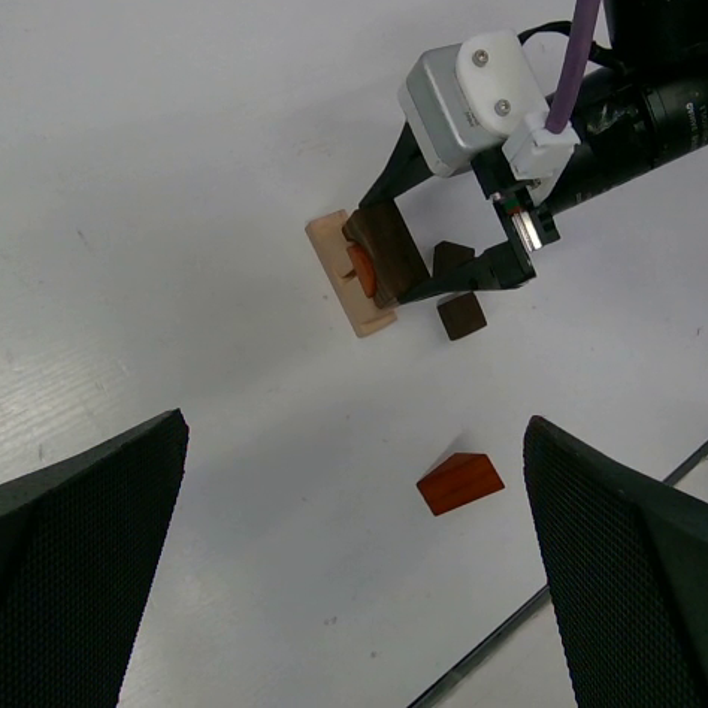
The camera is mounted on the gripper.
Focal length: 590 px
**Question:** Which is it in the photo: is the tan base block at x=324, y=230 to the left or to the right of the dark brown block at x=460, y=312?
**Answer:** left

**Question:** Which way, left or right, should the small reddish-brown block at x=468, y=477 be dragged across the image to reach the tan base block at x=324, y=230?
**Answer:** left

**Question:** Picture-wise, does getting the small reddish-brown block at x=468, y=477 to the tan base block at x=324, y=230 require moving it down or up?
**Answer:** up

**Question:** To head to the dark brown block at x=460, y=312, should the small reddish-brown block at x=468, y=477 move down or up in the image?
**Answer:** up

